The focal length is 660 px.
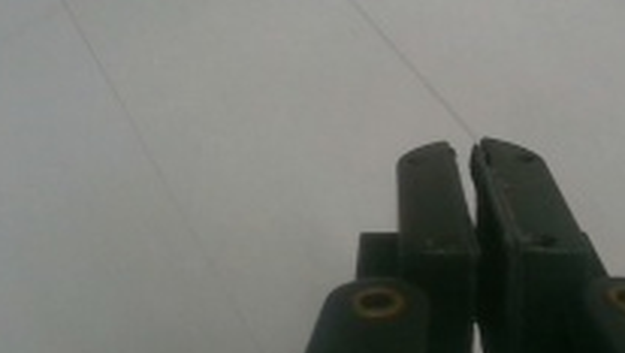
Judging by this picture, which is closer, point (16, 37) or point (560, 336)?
point (560, 336)

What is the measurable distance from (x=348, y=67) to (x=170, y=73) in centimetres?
6.8

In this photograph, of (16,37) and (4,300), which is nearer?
(4,300)

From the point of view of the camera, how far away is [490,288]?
0.268 ft

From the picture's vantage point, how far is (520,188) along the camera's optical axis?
8.7 centimetres

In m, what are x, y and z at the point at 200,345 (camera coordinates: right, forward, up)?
(-0.032, 0.204, -0.050)

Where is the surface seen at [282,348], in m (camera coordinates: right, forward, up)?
(-0.008, 0.196, -0.050)

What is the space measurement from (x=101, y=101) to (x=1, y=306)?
78 mm

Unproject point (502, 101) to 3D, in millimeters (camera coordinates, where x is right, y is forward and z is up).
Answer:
(63, 209, 25)

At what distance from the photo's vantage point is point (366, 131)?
0.219 meters

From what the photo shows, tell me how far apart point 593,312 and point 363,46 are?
178 mm

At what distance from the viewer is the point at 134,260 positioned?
0.730 feet

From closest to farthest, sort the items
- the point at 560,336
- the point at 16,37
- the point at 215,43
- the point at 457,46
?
the point at 560,336
the point at 457,46
the point at 215,43
the point at 16,37

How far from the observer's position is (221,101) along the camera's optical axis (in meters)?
0.241

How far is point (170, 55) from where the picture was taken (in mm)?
257

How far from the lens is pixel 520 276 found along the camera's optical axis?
0.238 feet

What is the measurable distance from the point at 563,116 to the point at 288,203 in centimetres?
9.3

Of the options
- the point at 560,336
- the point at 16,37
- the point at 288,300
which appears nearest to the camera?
the point at 560,336

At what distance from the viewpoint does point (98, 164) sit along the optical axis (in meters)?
0.243

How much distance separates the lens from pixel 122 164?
0.789 ft

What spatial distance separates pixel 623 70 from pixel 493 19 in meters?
0.048

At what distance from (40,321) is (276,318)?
7.8cm

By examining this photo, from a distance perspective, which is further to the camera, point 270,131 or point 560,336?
point 270,131
